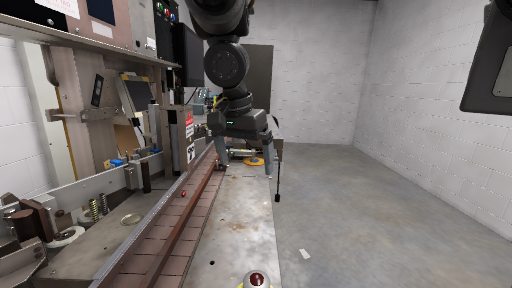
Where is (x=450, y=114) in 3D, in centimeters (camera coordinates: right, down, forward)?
(225.8, -34.3, 230.5)

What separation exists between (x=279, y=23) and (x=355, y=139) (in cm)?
294.6

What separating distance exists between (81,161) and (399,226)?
7.795 feet

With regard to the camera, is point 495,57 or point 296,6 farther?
point 296,6

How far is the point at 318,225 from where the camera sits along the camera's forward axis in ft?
5.99

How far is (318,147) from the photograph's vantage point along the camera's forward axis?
4.31m

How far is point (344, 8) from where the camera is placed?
3.88 metres

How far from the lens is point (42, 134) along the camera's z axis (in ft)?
3.94

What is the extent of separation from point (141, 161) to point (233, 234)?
0.32m

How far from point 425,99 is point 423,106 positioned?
0.09m

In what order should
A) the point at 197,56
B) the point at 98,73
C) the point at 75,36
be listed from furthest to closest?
the point at 197,56
the point at 98,73
the point at 75,36

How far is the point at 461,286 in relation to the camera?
1301mm

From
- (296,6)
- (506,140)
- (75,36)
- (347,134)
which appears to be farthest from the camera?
(347,134)

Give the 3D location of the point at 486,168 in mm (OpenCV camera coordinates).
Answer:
(2235, 238, 1925)

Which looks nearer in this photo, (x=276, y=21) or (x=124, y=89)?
(x=124, y=89)

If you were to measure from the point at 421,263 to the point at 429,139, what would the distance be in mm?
1775

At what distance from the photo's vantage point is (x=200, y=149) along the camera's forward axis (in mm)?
824

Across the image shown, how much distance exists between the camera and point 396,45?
10.700ft

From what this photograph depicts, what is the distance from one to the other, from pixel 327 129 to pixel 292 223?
3177 mm

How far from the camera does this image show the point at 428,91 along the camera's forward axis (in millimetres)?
2614

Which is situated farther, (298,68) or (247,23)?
(298,68)

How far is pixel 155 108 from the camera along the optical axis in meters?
0.62

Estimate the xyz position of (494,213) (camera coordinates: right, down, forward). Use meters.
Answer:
(2.218, 0.646, 1.846)
